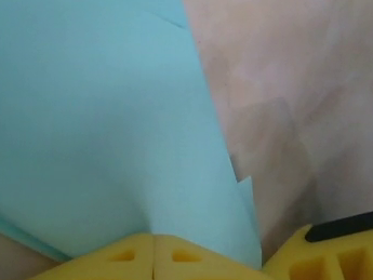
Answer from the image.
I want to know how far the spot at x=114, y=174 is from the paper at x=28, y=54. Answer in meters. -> Approx. 0.029 m.
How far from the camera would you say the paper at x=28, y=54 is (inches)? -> Approx. 2.7 in.
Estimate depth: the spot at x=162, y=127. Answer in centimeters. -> Approx. 9.0 cm.
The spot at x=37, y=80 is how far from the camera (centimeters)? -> Approx. 6.9 cm.
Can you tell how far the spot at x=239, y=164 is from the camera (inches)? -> Approx. 4.5 in.
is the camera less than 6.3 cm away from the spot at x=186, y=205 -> No.
